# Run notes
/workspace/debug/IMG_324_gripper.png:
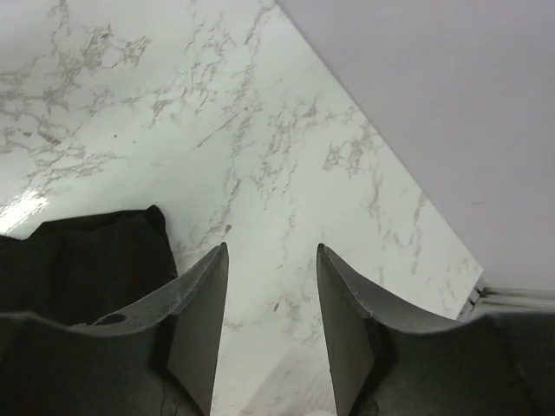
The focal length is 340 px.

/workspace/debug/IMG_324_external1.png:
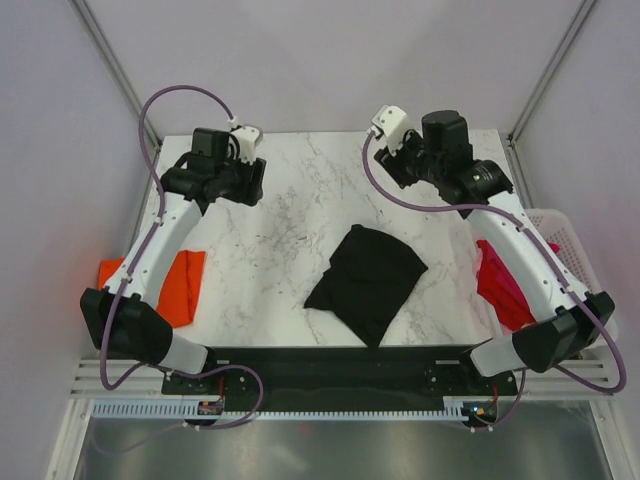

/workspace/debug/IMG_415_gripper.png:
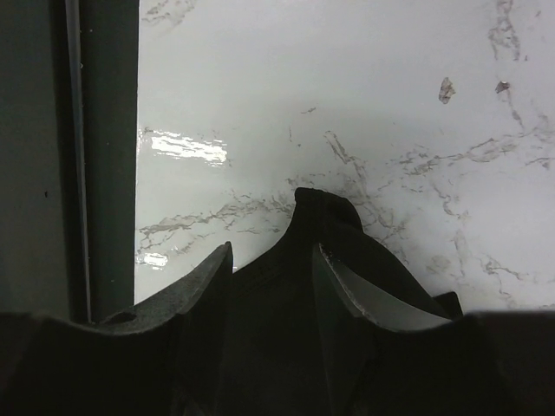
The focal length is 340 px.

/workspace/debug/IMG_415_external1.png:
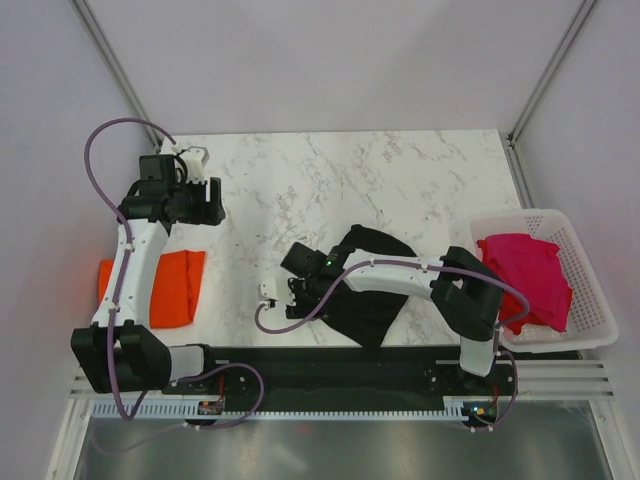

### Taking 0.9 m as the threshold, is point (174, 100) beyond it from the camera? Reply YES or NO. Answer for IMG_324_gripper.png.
NO

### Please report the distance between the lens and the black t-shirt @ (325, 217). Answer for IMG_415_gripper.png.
Around 0.159 m.

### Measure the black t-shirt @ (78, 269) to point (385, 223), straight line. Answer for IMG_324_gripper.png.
roughly 0.453 m

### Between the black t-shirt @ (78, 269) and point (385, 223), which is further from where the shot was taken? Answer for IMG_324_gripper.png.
Point (385, 223), it's more distant.

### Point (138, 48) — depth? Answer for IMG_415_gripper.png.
0.148 m.

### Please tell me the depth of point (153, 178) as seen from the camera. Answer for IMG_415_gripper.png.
Looks like 0.171 m.

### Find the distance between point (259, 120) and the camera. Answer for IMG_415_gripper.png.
Its depth is about 0.159 m.

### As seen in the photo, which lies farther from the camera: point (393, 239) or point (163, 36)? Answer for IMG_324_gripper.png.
I think point (393, 239).

